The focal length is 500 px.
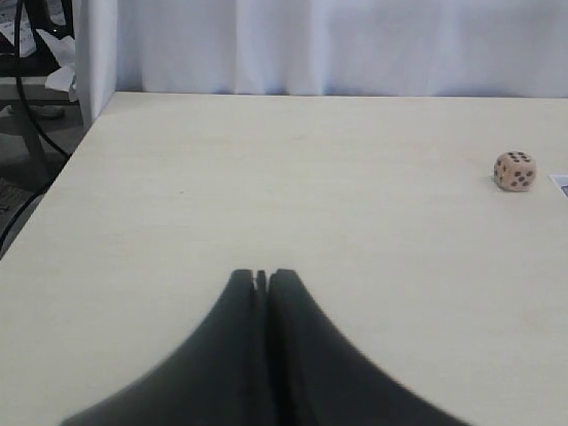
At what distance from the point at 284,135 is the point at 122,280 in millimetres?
270

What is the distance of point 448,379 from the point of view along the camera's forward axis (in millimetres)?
317

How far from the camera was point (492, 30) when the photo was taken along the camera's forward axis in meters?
0.628

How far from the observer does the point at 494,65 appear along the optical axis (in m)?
0.652

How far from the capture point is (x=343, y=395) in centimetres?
6.9

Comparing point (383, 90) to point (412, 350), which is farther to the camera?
point (383, 90)

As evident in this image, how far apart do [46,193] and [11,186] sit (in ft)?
3.649

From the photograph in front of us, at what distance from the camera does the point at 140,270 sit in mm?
405

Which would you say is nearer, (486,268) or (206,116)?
(486,268)

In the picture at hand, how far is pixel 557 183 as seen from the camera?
0.499 m

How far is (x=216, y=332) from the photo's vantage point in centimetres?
8.6

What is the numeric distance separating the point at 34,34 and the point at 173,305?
657 mm

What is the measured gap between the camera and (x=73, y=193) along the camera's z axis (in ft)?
1.619

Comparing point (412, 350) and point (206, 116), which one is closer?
point (412, 350)

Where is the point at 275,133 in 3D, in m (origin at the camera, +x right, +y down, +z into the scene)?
(-0.010, -0.094, 0.592)

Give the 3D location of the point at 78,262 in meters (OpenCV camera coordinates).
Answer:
(-0.168, 0.041, 0.414)

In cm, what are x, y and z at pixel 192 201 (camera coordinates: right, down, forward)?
(-8.7, -1.1, 47.9)

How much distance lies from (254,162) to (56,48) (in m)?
0.462

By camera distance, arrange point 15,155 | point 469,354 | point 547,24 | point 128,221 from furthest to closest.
point 15,155
point 547,24
point 128,221
point 469,354

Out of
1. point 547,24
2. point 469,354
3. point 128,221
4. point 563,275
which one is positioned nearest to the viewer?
point 469,354

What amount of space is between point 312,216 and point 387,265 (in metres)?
0.087

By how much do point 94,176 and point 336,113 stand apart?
29.8cm

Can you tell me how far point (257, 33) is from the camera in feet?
2.090
